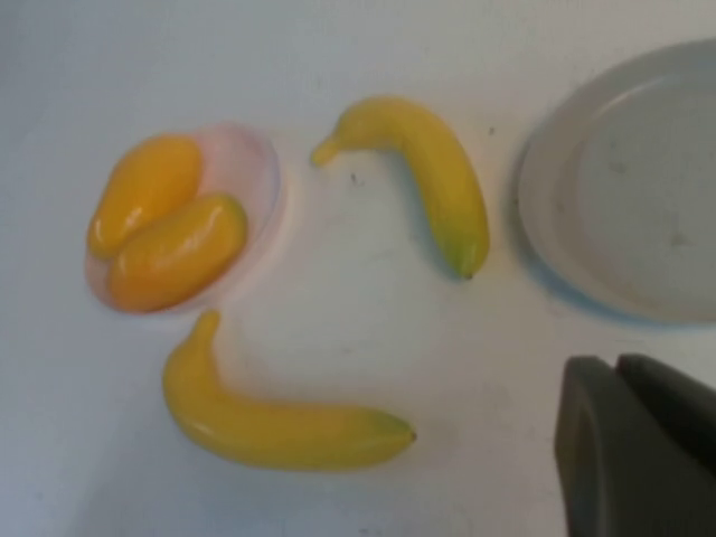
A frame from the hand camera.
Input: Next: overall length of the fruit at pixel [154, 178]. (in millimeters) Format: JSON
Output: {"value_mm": 108}
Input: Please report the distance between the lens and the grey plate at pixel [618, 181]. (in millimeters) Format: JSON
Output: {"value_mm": 402}
